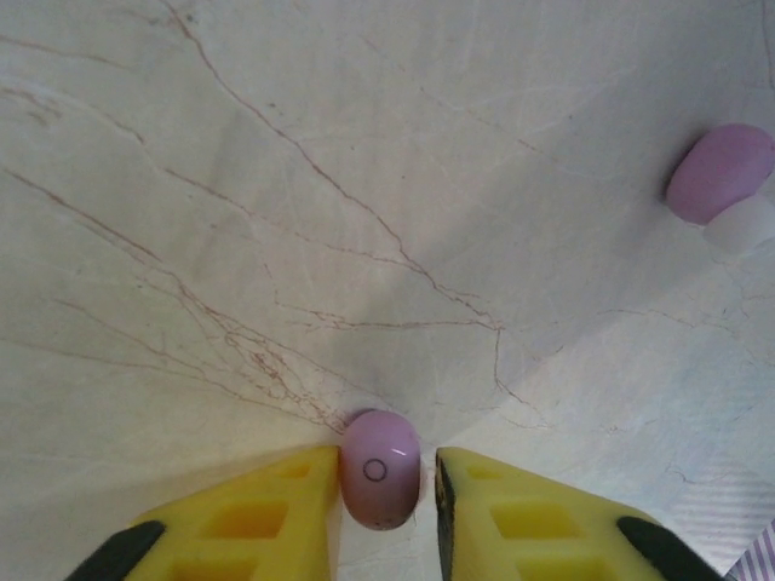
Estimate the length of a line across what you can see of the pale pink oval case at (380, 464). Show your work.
True size ~ 2.2 cm
Opposite edges: (380, 410), (380, 529)
Size in the image = 529 - 410 = 119 px
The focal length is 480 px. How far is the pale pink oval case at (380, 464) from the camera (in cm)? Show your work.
Distance from the camera = focal length * true size / size in the image = 480 * 2.2 / 119 = 8.9 cm
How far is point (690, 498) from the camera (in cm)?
23.0
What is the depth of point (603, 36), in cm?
7.8
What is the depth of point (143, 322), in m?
0.06
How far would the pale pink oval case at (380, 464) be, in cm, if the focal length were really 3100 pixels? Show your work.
Distance from the camera = focal length * true size / size in the image = 3100 * 2.2 / 119 = 57.3 cm
